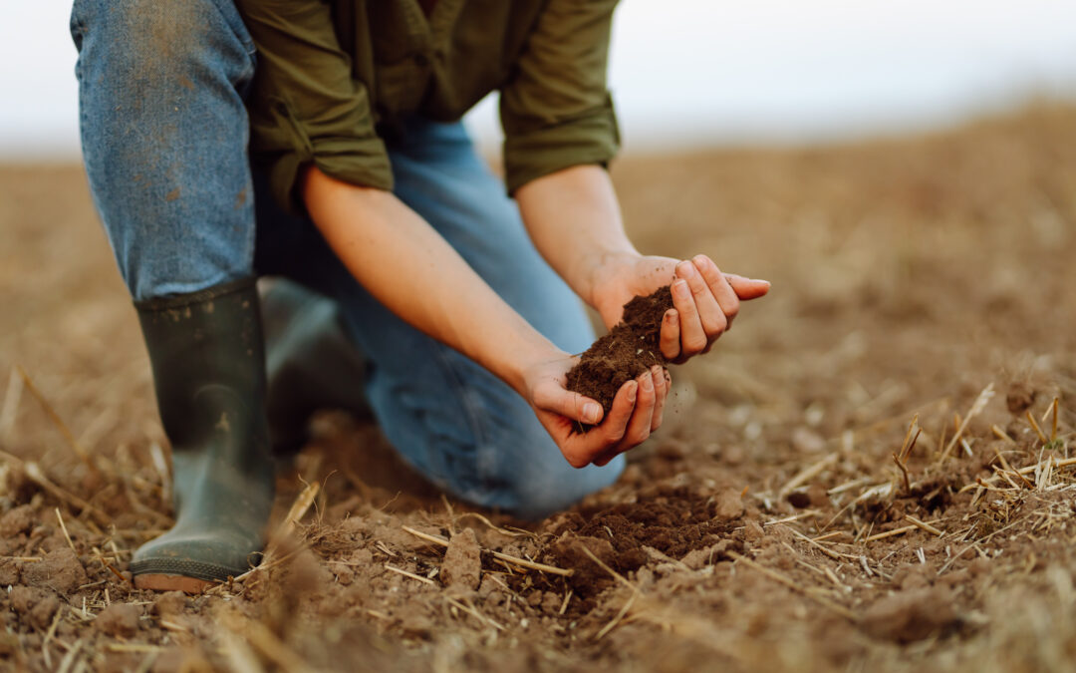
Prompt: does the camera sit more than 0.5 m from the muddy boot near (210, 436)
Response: yes

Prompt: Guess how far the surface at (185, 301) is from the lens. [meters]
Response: about 1.161 m

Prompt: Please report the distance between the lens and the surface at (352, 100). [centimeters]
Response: about 118.2 cm

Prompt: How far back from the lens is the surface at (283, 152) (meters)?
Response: about 1.179 m

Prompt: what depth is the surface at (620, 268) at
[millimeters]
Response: about 1175 mm

